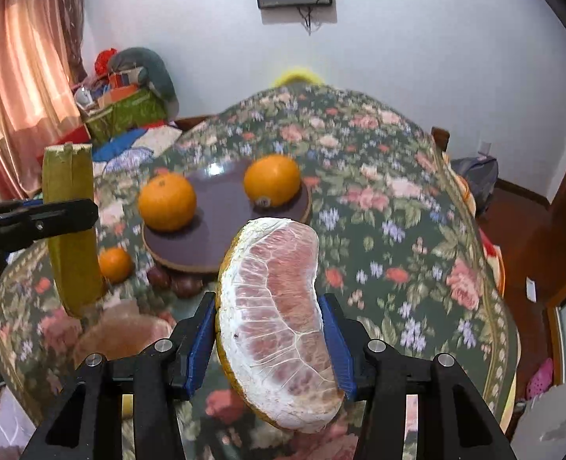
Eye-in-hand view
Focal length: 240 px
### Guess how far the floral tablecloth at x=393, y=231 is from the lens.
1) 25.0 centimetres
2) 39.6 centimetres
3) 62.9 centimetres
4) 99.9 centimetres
1) 25.0 centimetres

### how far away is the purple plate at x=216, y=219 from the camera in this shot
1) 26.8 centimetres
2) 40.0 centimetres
1) 26.8 centimetres

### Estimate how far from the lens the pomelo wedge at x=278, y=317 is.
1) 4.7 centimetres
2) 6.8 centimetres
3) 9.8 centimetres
3) 9.8 centimetres

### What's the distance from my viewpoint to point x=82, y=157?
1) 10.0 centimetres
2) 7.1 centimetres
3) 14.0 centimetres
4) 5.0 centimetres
1) 10.0 centimetres

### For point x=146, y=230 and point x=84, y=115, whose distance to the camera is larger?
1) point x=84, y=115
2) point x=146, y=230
1) point x=84, y=115

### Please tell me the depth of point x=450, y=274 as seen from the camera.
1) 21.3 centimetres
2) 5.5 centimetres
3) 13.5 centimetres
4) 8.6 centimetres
1) 21.3 centimetres

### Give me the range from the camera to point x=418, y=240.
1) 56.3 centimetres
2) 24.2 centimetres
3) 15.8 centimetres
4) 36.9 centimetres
2) 24.2 centimetres

